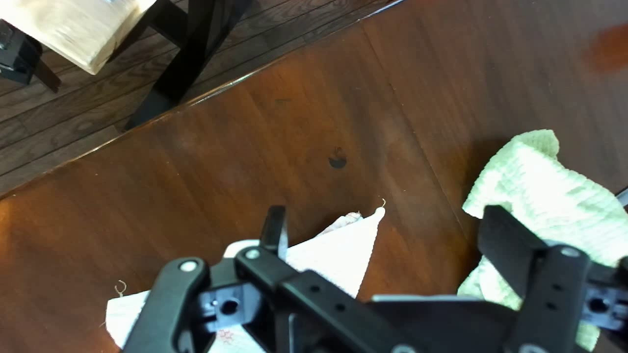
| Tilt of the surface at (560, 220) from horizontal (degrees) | 40 |
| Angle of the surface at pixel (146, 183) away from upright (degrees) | 90 |
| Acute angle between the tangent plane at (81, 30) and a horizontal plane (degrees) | 4 |
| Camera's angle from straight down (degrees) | 19 |
